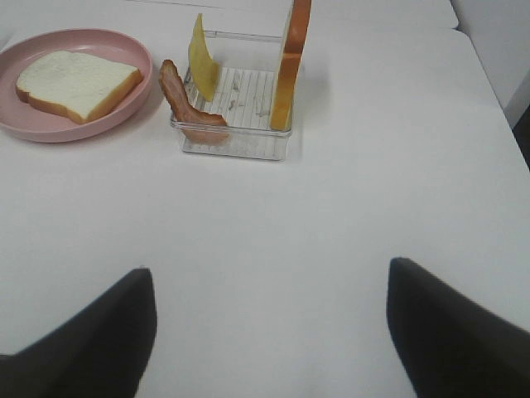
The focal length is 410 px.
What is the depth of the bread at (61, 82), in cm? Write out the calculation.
True size ≈ 12.8 cm
Edges: (21, 72), (123, 99)
Size in the image = √((123 - 21)² + (99 - 72)²) = 106 px
Depth = focal length × true size / size in the image = 410 × 12.8 / 106 = 49.5 cm
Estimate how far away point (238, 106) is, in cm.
52.8
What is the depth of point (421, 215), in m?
0.429
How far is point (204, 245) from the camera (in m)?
0.395
